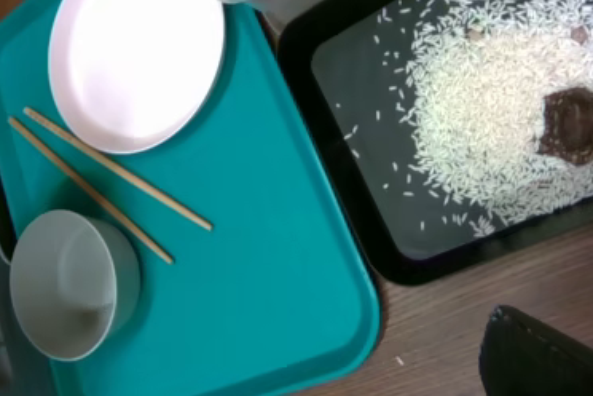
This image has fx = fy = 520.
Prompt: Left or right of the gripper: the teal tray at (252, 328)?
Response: right

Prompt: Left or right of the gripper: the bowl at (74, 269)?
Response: left

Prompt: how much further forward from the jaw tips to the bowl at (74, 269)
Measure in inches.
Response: 12.0 inches or so.

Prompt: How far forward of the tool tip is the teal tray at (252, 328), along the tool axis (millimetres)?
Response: Roughly 223 millimetres ahead of the tips.

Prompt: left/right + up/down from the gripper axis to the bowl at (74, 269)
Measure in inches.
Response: It's 5.7 inches left and 9.0 inches down in the gripper's frame.

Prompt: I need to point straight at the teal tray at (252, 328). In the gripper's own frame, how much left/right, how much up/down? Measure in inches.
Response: Shift 0.6 inches right and 8.5 inches down.

